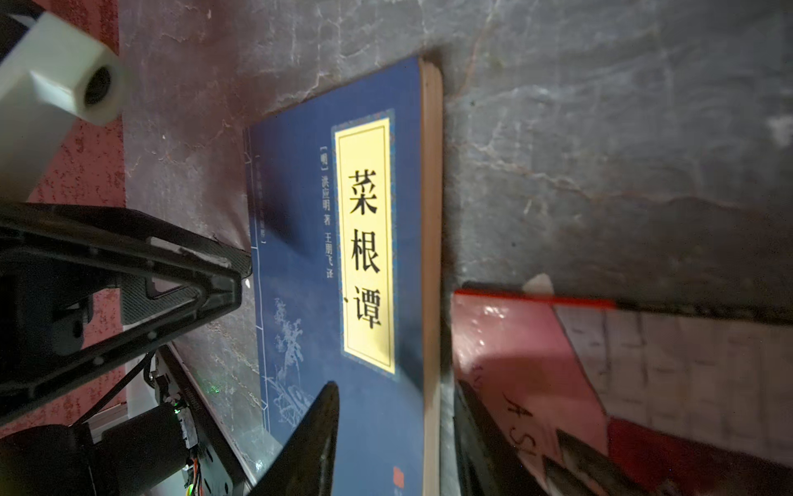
Would panning the wrist camera slightly right bring the book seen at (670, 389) nearer the image centre? yes
If the two vertical halves of the frame changed places, would the book be found to the left of the centre line? yes
